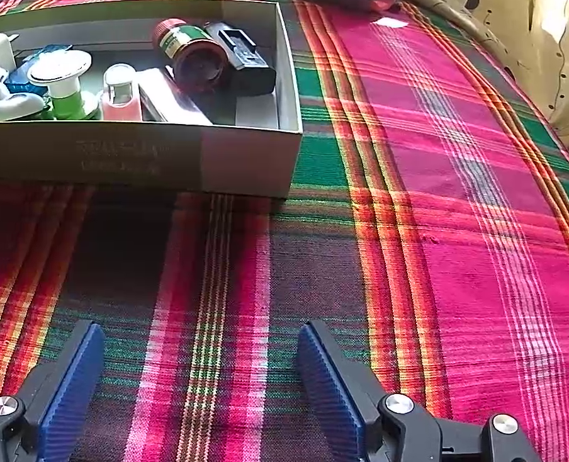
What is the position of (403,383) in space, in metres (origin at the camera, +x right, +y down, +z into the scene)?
(0.044, 0.052, 0.125)

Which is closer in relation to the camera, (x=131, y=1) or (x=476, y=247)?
(x=476, y=247)

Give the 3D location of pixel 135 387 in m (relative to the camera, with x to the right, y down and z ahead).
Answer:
(-0.045, 0.050, 0.108)

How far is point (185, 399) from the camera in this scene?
10.9 cm

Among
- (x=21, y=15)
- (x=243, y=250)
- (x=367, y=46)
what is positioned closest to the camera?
(x=243, y=250)

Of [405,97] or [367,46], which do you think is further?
[367,46]

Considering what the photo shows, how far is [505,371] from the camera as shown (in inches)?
5.23

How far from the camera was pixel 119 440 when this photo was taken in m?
0.10

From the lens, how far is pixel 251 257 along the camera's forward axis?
5.78 inches

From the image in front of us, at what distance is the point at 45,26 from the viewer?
215mm

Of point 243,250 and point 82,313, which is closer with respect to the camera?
point 82,313

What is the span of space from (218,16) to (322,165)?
0.14 meters

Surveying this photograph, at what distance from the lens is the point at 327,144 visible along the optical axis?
197mm

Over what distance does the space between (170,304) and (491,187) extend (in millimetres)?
184

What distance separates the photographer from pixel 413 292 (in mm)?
149

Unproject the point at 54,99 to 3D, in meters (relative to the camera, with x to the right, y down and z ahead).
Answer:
(-0.115, -0.069, 0.164)

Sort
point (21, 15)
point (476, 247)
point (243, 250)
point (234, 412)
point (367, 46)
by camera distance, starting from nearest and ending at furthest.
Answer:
point (234, 412) → point (243, 250) → point (476, 247) → point (21, 15) → point (367, 46)

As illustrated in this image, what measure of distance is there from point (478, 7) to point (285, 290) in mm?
598

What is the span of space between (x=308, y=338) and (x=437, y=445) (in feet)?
0.18

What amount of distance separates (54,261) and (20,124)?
0.190ft

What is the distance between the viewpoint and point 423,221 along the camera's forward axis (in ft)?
0.57

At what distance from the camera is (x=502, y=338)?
142 mm

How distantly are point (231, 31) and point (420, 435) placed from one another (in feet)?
0.75
